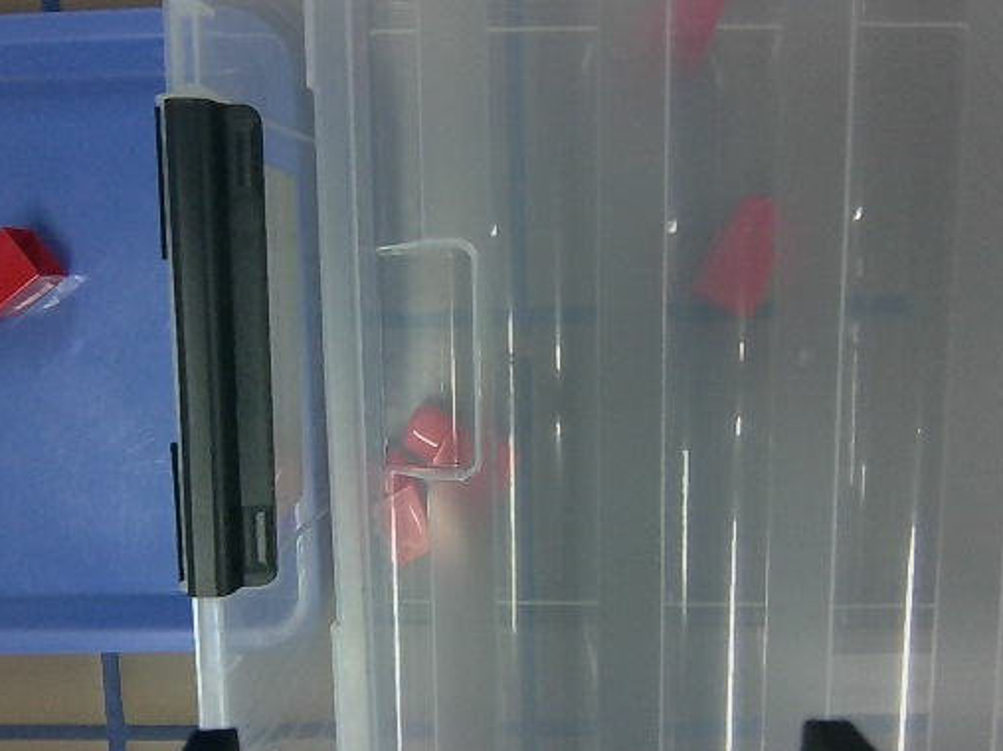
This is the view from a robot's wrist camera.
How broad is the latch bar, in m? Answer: ~0.031 metres
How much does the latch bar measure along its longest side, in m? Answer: ~0.169 metres
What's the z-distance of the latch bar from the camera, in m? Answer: ~0.318 metres
